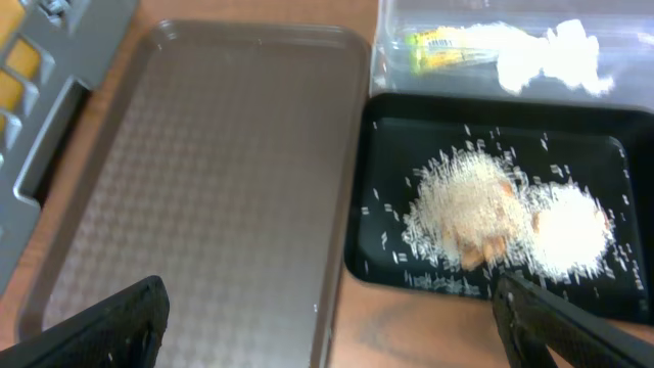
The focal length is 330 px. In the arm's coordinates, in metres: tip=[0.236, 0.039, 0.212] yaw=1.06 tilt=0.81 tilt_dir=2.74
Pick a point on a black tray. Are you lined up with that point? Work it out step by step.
Black tray: pixel (600, 137)
Going straight down, the gripper lands at: (352, 309)
Error right in the picture ~ 0.251 m
Error up in the picture ~ 0.161 m
Picture right, in the arm's axes = (cos(yaw), sin(yaw)) = (cos(1.06), sin(1.06)) = (0.489, 0.872)
Picture up, in the arm's axes = (-sin(yaw), cos(yaw)) = (-0.872, 0.489)
Move = error right * picture right + error up * picture up = 0.251 * (0.489, 0.872) + 0.161 * (-0.872, 0.489) = (-0.018, 0.298) m
New position = tip + move = (0.236, 0.039) + (-0.018, 0.298) = (0.218, 0.337) m
Distance to move = sqrt((-0.018)**2 + 0.298**2) = 0.299 m
Lined up (within 0.02 m)? 0.299 >= 0.02, so no
